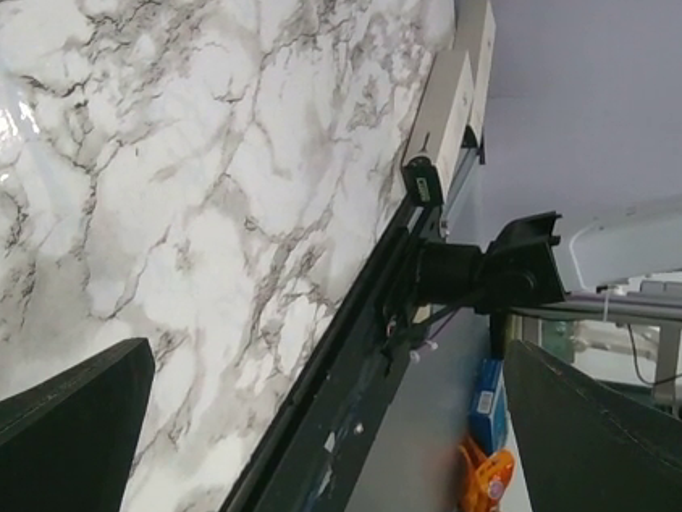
point (x=467, y=504) distance from point (x=197, y=262) (inches): 29
point (x=424, y=44) distance from point (x=338, y=139) (inches): 9
point (x=485, y=57) distance from point (x=458, y=102) (inches): 6
point (x=164, y=212) distance from lens (inches): 11
point (x=485, y=57) distance from viewpoint (inches): 29
distance camera to point (x=338, y=139) (inches): 18
farther of point (x=467, y=504) and point (x=424, y=44): point (x=467, y=504)
point (x=197, y=262) z-depth (inches): 13
